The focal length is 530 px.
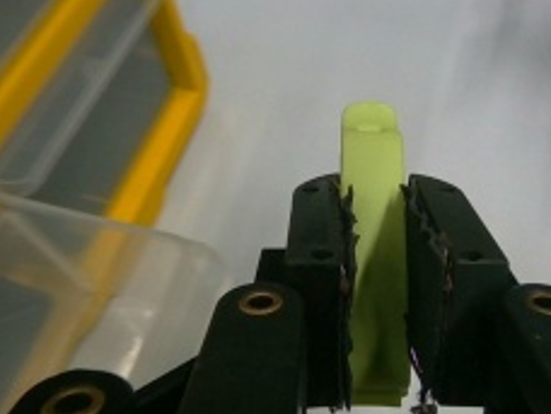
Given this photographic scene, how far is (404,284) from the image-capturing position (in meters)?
0.086

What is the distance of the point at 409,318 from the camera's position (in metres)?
0.084

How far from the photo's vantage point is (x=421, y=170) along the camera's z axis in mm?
291

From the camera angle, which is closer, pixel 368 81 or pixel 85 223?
pixel 85 223

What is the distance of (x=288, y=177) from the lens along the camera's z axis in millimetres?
299

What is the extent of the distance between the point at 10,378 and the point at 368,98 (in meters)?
0.235

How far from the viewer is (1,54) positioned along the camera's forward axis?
184 millimetres

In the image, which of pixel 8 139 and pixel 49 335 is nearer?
pixel 8 139

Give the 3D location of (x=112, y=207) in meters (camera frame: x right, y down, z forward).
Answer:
(-0.079, 0.000, 0.266)

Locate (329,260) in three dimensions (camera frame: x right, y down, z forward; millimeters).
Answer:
(8, 8, 74)

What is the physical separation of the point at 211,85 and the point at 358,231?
0.269 m

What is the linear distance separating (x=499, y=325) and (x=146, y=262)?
0.485ft

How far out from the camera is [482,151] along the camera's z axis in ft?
0.961

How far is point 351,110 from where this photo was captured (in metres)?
0.108

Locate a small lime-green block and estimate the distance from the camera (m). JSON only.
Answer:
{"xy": [373, 265], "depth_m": 0.087}

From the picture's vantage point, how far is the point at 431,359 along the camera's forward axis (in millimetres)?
75

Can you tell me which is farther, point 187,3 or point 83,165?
point 187,3

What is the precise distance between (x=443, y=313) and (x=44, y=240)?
6.59 inches
